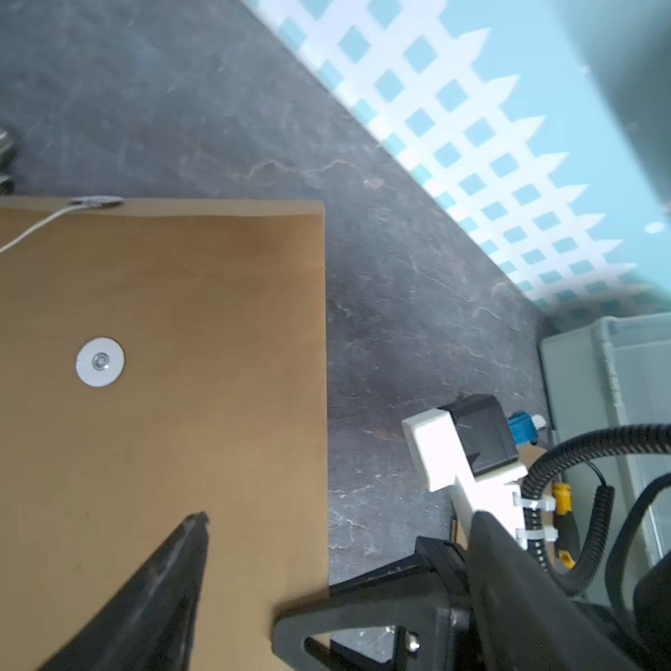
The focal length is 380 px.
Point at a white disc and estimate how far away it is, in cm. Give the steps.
Pixel: (98, 364)
Edge pixels: (84, 345), (116, 378)
Apparent span = √((116 − 84)² + (378 − 345)²) = 46 px
True span ≈ 2.5 cm
Distance = focal length × true span ÷ apparent span = 380 × 2.5 ÷ 46 = 20.7 cm
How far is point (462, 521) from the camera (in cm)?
17.3
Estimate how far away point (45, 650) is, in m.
0.173
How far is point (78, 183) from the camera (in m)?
0.269
